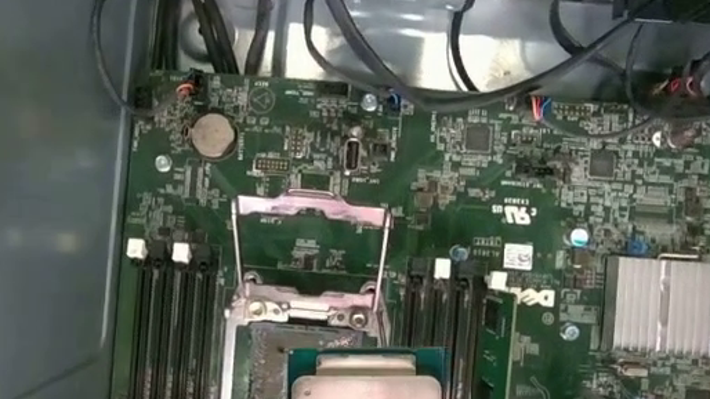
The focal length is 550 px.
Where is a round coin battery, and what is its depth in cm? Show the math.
Position in the image: (212, 134)
Endpoints: (196, 119), (229, 151)
Span in the image = sqrt((229 - 196)^2 + (151 - 119)^2) = 46 px
Actual span: about 2.1 cm
Distance from the camera = focal length * actual span / span in the image = 550 * 2.1 / 46 = 25.1 cm
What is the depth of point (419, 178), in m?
0.255
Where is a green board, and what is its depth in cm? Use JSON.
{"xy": [518, 178], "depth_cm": 25.4}
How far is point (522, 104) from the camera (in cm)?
25.4
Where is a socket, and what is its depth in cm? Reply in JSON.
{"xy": [268, 362], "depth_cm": 25.0}
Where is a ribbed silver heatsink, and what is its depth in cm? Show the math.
Position in the image: (659, 305)
Endpoints: (656, 354), (662, 259)
Span in the image = sqrt((662 - 656)^2 + (354 - 259)^2) = 95 px
Actual span: about 4.2 cm
Distance from the camera = focal length * actual span / span in the image = 550 * 4.2 / 95 = 24.3 cm
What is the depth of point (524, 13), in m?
0.269
